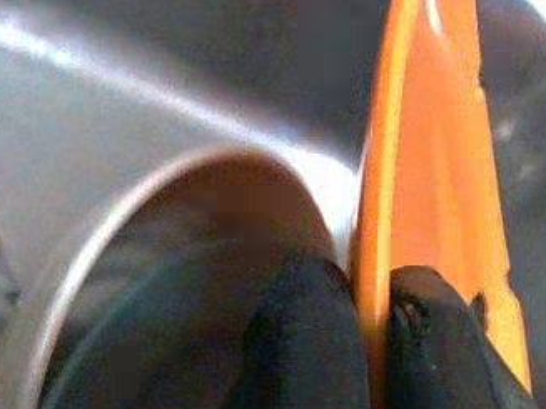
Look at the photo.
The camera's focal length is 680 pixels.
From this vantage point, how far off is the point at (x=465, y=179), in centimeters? roughly 20.1 centimeters
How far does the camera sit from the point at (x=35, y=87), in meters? roughly 0.264 meters
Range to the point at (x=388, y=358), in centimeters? roughly 7.7 centimeters
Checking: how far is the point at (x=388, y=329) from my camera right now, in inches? roughly 3.1 inches
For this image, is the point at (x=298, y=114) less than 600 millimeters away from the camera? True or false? true
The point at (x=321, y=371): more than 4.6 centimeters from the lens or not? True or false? true
